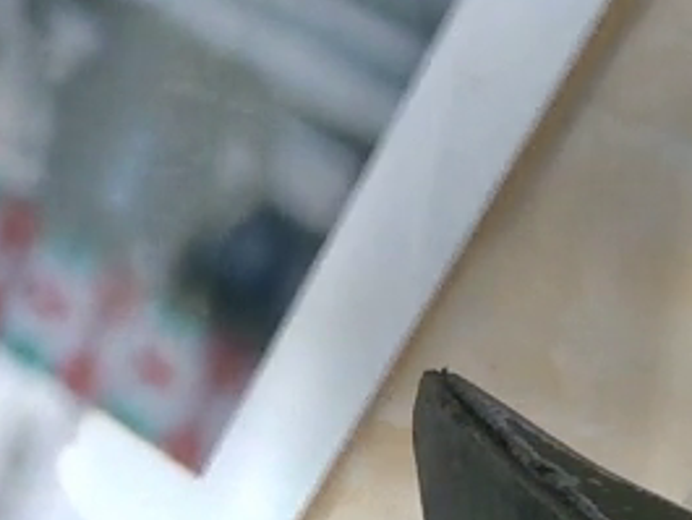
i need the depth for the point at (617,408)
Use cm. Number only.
16.7
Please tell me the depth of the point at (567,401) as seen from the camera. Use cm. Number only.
16.9
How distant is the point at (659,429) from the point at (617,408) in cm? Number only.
0.6
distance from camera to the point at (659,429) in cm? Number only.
16.6
